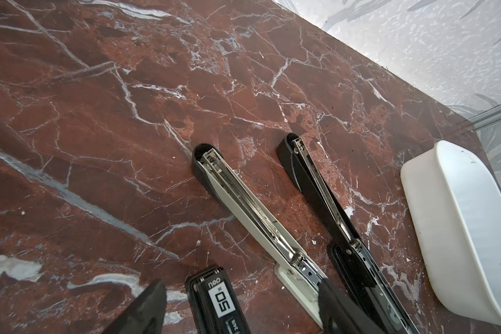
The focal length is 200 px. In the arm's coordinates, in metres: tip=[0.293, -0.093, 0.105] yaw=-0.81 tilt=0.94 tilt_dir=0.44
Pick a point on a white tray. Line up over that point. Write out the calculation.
White tray: pixel (472, 246)
Spot straight below the gripper: (204, 284)
Error right in the picture: about 0.325 m
Error up in the picture: about 0.031 m
Picture right, in the arm's axes = (cos(yaw), sin(yaw)) = (cos(-0.81), sin(-0.81)) = (0.689, -0.724)
Picture up, in the arm's axes = (-sin(yaw), cos(yaw)) = (0.724, 0.689)
Move = error right * picture right + error up * picture up = 0.325 * (0.689, -0.724) + 0.031 * (0.724, 0.689) = (0.246, -0.214) m
Target = tip + move = (0.293, -0.093) + (0.246, -0.214) = (0.539, -0.307) m
Distance to move = sqrt(0.246^2 + (-0.214)^2) = 0.326 m
Lined up already (within 0.02 m)? 0.326 >= 0.02, so no
